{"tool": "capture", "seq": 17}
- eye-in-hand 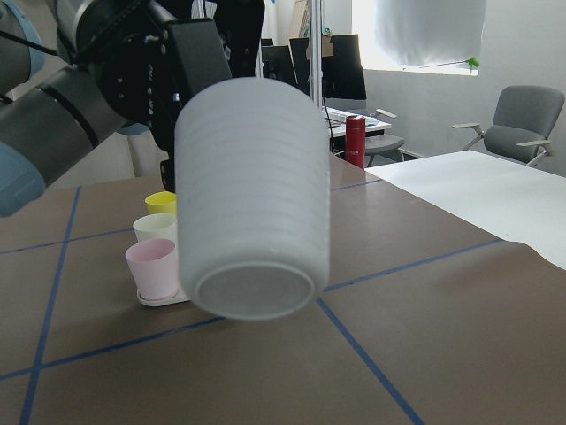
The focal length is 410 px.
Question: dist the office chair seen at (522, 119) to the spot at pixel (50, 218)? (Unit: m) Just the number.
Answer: 2.490

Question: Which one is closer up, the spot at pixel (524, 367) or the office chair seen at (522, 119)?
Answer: spot at pixel (524, 367)

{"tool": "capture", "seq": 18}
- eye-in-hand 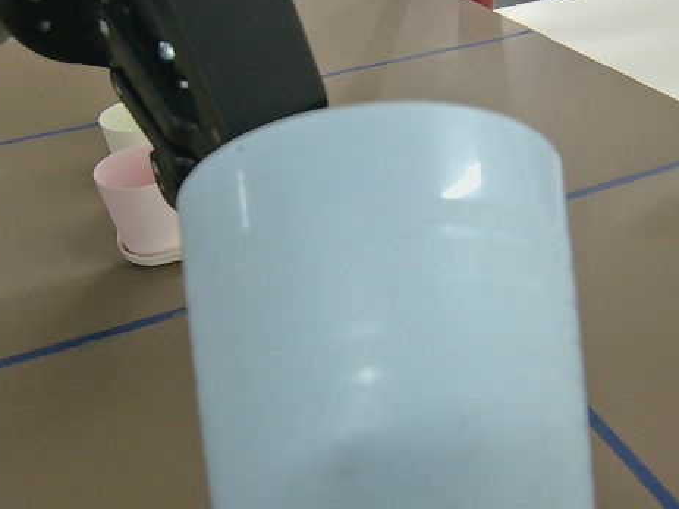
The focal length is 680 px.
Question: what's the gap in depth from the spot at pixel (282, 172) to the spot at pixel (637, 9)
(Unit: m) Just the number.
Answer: 1.255

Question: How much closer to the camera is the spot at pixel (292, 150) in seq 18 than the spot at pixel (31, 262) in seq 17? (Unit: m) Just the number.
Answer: 0.678

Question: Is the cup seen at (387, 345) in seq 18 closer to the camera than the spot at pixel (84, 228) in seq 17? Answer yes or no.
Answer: yes

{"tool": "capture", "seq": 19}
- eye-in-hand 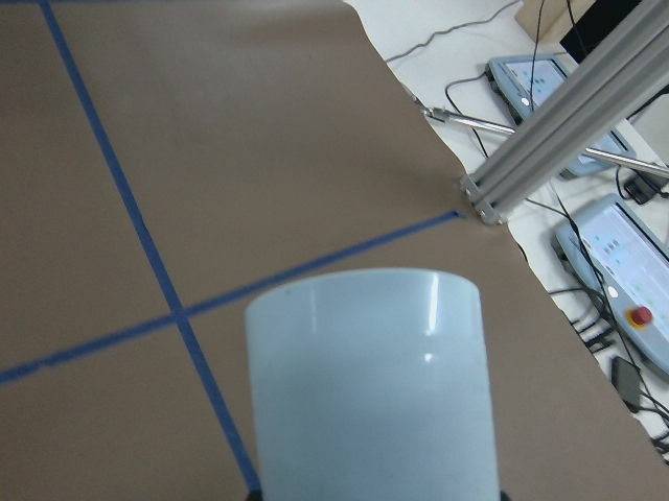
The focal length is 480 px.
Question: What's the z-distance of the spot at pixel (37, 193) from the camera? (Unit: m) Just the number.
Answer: 0.415

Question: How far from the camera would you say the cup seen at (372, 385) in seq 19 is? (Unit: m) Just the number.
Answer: 0.153

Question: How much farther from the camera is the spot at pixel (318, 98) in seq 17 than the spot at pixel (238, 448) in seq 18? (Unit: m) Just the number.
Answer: 1.227

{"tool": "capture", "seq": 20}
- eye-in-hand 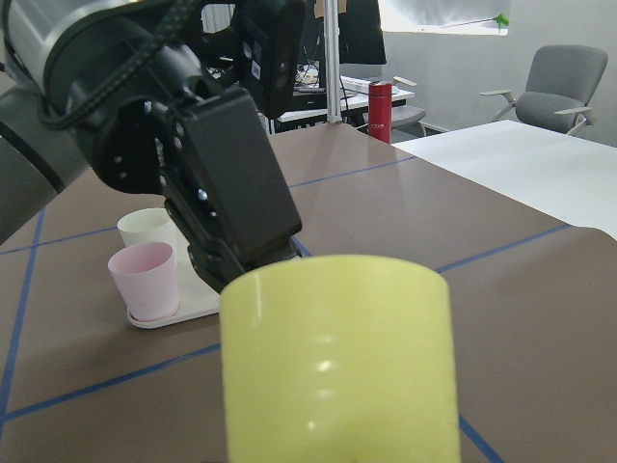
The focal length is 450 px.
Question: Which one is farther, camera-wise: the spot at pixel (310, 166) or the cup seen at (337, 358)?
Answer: spot at pixel (310, 166)

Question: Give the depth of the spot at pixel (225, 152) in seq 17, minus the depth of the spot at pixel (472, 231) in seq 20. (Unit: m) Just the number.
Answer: -0.528

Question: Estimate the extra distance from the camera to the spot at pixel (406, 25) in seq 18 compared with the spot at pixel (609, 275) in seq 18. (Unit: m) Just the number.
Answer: 0.518

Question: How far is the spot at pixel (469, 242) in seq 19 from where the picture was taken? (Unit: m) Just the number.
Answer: 0.572

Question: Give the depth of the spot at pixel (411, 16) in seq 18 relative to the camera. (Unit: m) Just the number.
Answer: 1.117

